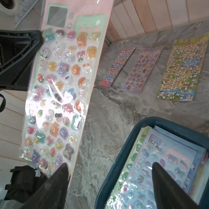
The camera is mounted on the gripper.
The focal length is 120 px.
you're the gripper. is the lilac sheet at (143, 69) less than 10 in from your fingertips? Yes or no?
no
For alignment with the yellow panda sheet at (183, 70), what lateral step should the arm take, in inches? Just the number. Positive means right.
8.4
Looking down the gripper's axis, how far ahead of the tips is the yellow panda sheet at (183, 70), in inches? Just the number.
11.3
